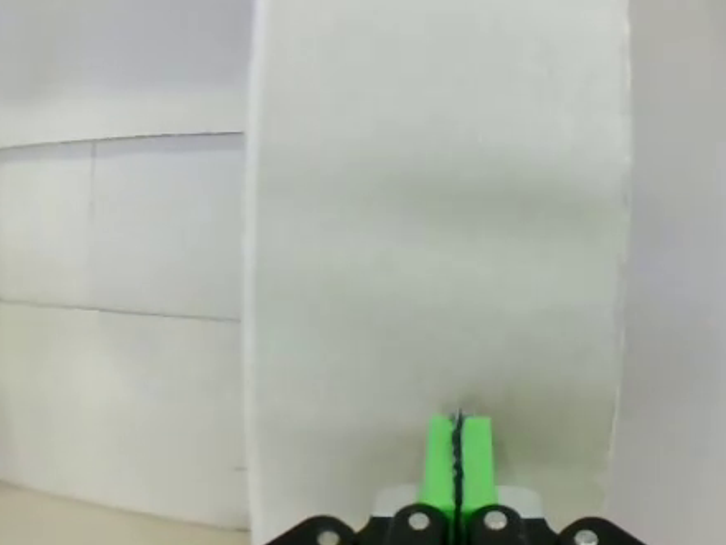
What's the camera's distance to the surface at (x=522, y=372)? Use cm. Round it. 19 centimeters
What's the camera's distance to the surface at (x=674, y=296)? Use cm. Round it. 28 centimeters
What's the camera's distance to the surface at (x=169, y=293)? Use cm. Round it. 31 centimeters
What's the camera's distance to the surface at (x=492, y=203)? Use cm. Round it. 18 centimeters
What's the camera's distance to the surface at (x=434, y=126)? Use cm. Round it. 19 centimeters
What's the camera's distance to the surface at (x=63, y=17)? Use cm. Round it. 31 centimeters
